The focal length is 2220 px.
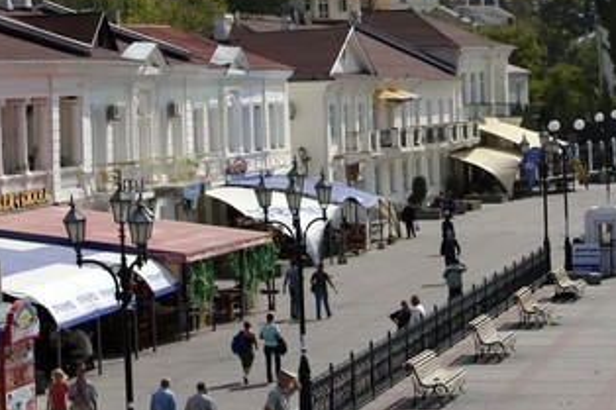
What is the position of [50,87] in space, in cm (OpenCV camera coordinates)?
(-550, -251, 4753)

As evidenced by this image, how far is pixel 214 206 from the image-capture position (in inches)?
2274

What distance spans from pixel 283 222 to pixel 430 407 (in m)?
20.1

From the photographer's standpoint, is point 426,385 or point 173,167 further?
point 173,167

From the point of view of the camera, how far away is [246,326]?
3625 cm

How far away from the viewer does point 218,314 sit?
46.1 meters

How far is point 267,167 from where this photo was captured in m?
63.9

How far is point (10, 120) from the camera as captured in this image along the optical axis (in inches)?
1833

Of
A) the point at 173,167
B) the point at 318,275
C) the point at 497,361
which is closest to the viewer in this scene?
the point at 497,361

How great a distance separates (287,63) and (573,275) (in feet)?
65.3

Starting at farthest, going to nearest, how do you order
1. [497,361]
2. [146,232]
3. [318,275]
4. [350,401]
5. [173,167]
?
[173,167]
[318,275]
[497,361]
[350,401]
[146,232]

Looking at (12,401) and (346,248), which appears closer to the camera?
(12,401)

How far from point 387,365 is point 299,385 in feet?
19.6

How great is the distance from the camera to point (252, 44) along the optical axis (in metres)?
76.5

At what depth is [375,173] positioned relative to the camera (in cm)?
7678

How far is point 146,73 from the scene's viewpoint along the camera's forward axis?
53.1m

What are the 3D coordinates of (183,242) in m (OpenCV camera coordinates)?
(-2.43, 0.73, 43.52)

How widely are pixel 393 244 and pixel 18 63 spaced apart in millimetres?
23385

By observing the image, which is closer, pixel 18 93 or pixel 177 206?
pixel 18 93

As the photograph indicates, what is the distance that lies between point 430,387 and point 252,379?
482cm

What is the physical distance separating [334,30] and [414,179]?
745 centimetres

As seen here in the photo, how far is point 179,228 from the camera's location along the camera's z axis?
45802mm

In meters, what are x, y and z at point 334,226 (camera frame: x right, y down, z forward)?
(0.73, 0.60, 61.39)
